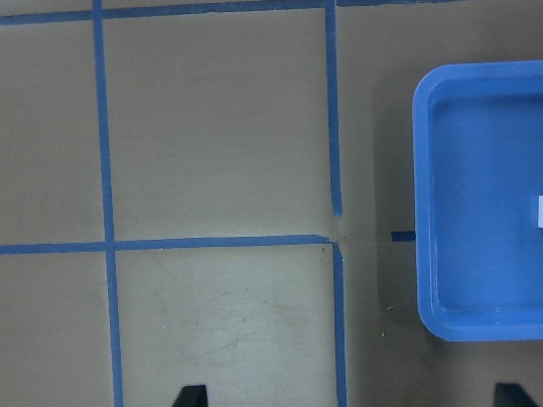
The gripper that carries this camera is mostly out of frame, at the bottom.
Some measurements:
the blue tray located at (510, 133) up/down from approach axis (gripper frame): 11.0cm up
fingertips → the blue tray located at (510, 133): 38.9cm
